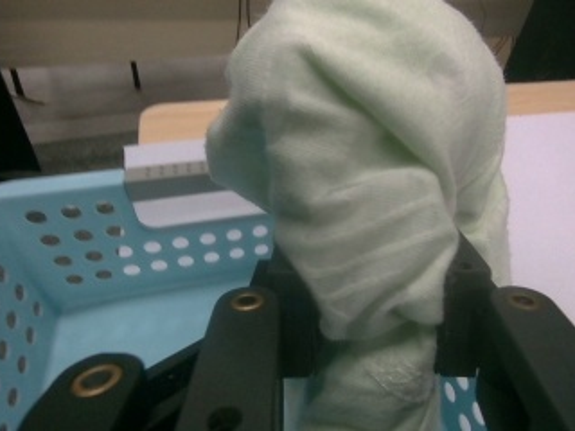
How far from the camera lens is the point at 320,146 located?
70mm

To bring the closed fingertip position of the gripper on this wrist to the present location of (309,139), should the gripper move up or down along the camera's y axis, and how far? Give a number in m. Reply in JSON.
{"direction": "up", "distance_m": 0.021}

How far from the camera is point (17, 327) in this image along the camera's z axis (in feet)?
0.641

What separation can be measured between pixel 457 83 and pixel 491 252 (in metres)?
0.043

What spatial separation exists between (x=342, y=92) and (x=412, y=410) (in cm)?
6.5

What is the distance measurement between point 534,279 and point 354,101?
10.07 inches

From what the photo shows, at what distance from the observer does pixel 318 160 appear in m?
0.070

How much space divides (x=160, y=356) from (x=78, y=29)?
4.221 ft

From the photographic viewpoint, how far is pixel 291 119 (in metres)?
0.069

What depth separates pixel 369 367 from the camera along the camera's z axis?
77 mm

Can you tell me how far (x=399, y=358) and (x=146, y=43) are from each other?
4.612 feet

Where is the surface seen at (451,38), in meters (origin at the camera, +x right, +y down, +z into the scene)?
(0.030, -0.033, 0.069)

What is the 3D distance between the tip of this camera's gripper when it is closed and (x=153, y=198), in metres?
0.125

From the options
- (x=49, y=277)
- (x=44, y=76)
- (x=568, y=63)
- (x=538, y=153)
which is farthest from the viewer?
(x=44, y=76)

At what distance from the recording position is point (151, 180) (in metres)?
0.193

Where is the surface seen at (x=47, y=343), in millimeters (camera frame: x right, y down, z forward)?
(-125, 67, 217)

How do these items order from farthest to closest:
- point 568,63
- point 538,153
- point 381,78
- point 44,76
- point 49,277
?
1. point 44,76
2. point 568,63
3. point 538,153
4. point 49,277
5. point 381,78

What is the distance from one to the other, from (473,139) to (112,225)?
0.181 m

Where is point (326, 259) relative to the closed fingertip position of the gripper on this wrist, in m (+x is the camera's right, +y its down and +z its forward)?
(-0.013, 0.001, -0.038)

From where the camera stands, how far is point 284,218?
7.7cm

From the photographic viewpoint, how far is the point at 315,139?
0.069 meters

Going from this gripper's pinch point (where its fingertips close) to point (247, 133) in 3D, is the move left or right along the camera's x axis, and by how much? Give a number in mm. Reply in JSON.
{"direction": "left", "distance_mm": 29}

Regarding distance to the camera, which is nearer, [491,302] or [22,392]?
[491,302]

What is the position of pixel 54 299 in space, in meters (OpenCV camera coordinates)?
(-0.128, 0.046, 0.228)

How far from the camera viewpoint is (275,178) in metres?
0.074

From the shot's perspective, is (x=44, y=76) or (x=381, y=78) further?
(x=44, y=76)

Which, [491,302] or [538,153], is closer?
[491,302]
